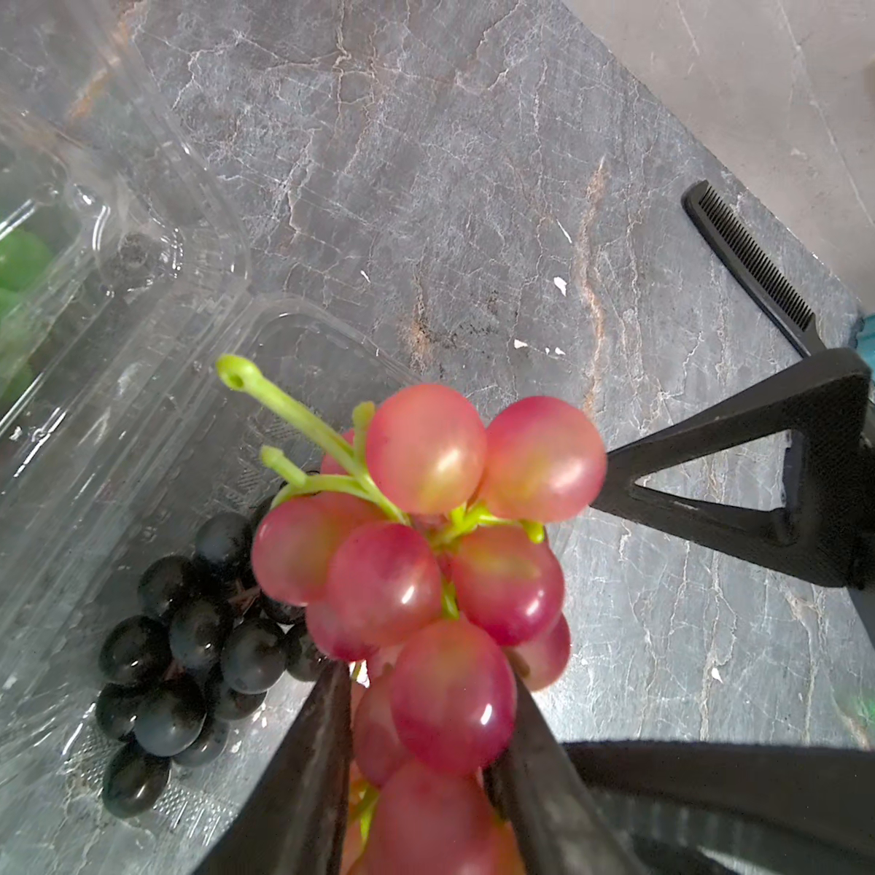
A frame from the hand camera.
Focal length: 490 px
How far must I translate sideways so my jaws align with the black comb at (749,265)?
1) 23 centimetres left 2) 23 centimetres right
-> 2
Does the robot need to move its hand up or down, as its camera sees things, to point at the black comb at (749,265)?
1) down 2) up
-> 2
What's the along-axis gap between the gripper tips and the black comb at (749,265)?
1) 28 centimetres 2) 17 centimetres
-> 1
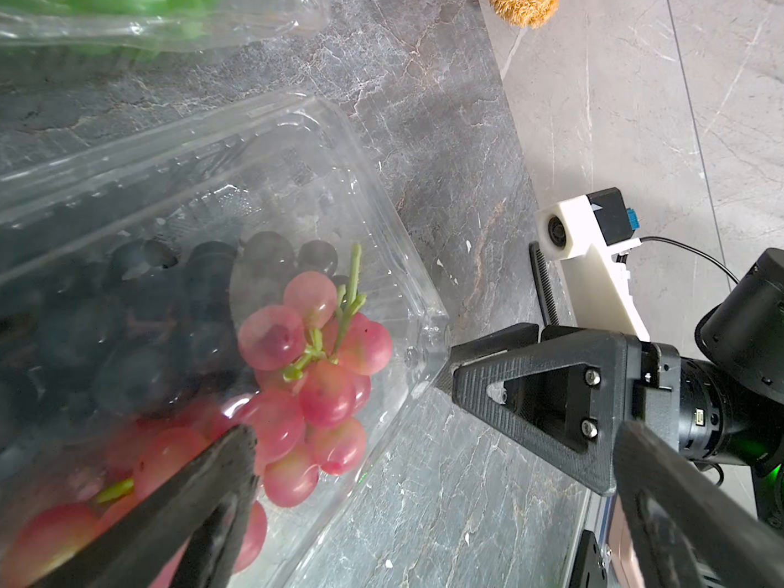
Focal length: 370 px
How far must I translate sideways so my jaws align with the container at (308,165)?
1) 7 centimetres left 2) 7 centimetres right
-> 1
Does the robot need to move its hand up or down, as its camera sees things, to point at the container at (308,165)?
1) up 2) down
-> 1
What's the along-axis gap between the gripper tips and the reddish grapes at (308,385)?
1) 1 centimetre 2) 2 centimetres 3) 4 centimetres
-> 3
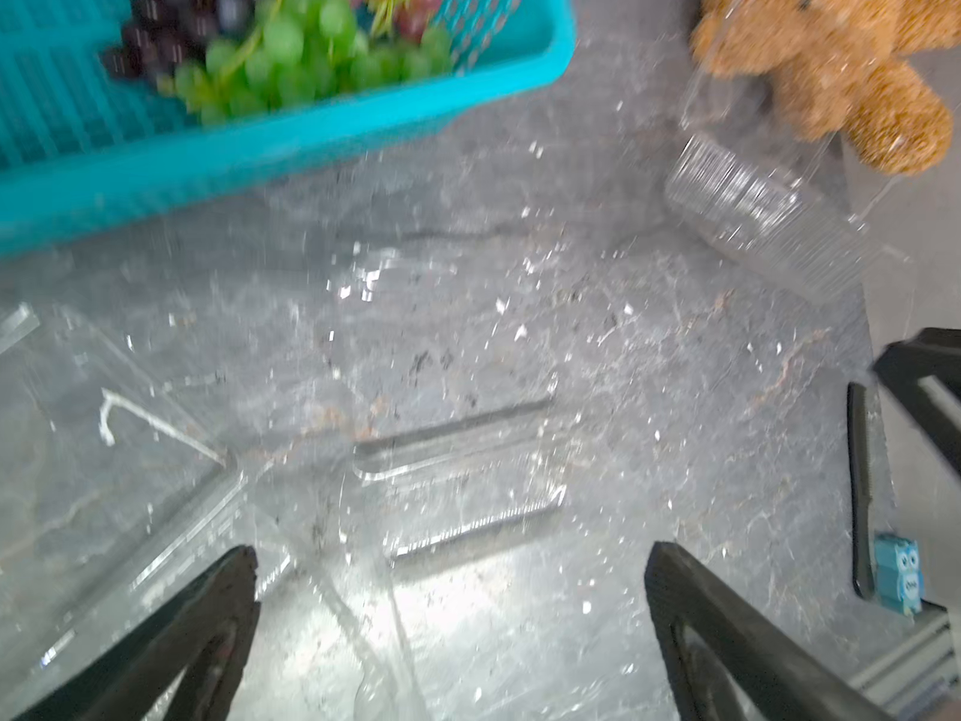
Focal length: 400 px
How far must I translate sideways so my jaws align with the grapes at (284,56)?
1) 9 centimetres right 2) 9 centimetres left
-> 2
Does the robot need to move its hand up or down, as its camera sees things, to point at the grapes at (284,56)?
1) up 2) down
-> 1
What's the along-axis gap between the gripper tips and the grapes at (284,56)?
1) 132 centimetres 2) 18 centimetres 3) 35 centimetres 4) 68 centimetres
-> 2
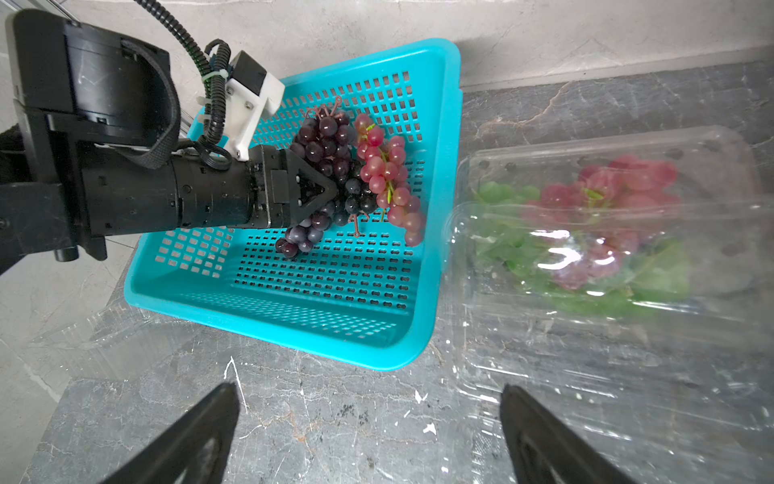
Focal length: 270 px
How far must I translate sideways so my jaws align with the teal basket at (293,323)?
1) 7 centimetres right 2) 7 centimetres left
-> 2
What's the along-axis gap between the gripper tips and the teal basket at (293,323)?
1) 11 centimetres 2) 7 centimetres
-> 1
